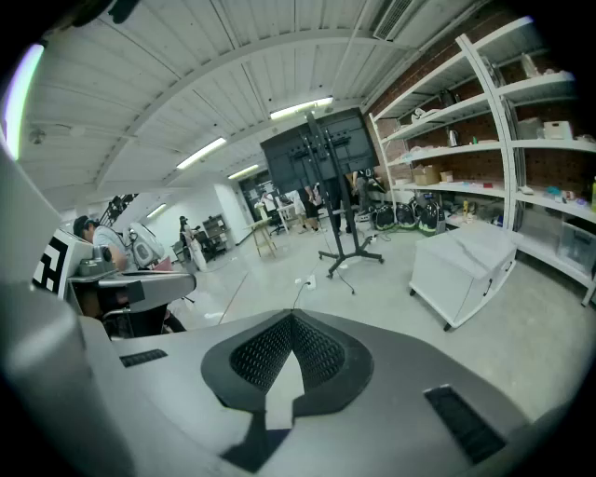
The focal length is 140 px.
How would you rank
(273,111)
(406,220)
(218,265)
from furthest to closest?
1. (218,265)
2. (273,111)
3. (406,220)

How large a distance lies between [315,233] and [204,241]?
3.47m

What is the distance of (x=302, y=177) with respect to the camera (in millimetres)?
1492

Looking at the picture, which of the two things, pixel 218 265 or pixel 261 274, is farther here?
pixel 218 265

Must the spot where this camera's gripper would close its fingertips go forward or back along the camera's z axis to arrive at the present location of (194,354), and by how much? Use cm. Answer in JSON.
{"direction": "back", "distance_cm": 6.6}

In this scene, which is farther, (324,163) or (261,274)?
(261,274)

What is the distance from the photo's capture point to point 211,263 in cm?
379.5

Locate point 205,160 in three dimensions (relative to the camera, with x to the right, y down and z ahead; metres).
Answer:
(-2.256, -1.991, 2.930)

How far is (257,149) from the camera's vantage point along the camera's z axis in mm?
3964

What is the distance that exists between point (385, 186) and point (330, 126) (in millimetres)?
2921

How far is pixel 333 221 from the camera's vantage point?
58.20 inches

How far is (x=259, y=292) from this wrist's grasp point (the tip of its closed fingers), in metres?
1.77

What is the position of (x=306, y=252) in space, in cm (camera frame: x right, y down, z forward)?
(19.5, 22.0, 234.3)

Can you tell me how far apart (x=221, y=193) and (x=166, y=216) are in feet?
8.04

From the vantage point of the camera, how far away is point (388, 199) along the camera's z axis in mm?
3281

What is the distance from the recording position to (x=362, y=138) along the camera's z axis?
1220mm

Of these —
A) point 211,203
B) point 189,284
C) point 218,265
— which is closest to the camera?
point 189,284

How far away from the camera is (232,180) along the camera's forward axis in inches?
193.62

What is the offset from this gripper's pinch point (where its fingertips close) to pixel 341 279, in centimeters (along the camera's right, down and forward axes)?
(48.7, 36.5, 129.4)

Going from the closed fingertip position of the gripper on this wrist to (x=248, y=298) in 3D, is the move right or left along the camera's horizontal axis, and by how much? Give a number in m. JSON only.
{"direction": "left", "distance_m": 0.580}

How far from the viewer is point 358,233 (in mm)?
2365

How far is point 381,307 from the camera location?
91.9 cm

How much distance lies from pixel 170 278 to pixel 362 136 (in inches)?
70.40

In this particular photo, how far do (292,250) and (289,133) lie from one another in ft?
6.26

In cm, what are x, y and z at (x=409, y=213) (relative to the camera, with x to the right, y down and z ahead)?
(163.2, -37.3, 168.4)

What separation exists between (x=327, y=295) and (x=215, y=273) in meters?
2.66

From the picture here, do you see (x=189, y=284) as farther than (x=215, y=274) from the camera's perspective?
No
